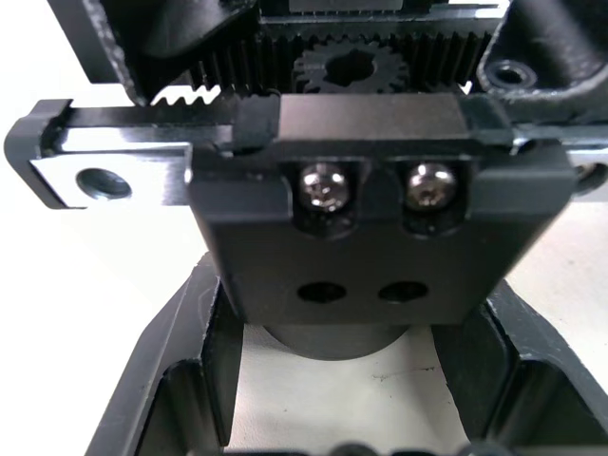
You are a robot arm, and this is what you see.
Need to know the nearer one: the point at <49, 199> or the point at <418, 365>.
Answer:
The point at <49, 199> is closer to the camera.
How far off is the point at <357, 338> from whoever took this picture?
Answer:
Roughly 7.7 centimeters from the viewpoint.
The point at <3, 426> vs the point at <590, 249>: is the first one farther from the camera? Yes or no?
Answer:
No
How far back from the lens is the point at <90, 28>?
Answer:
Around 4.2 centimeters.
